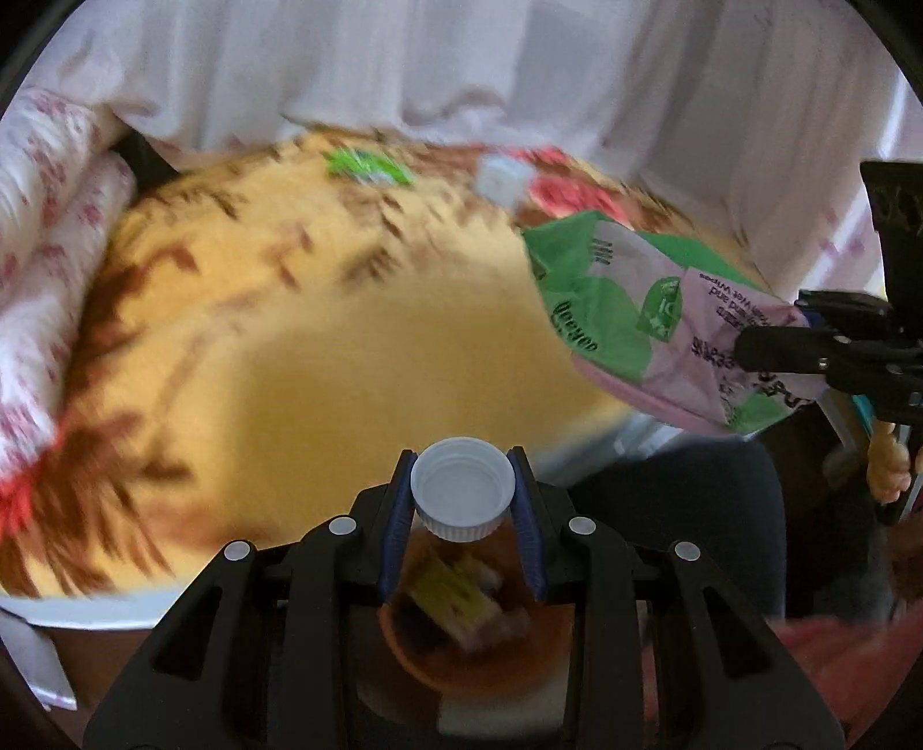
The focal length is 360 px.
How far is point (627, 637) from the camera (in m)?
0.042
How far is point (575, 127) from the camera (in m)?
0.660
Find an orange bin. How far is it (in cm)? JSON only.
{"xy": [491, 675], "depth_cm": 32.7}
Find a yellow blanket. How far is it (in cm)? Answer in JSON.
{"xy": [346, 347], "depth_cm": 23.1}
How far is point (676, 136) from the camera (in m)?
0.620
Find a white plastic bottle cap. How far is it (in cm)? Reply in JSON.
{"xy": [462, 497], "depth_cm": 9.8}
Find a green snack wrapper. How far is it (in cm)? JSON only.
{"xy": [370, 165], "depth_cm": 41.9}
